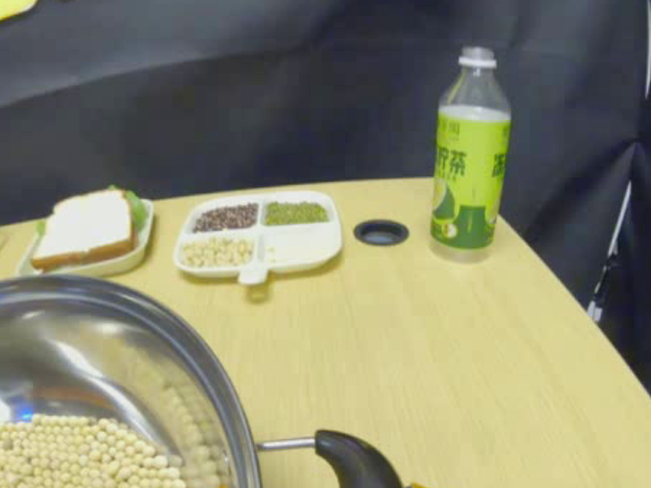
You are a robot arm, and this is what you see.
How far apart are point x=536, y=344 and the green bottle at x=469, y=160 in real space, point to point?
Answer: about 17.4 centimetres
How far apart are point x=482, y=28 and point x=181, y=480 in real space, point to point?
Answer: about 75.0 centimetres
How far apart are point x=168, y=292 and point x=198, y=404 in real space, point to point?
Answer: about 24.7 centimetres
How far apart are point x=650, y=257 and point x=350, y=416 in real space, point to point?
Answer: about 75.2 centimetres
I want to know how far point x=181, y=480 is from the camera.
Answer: about 17.8 centimetres
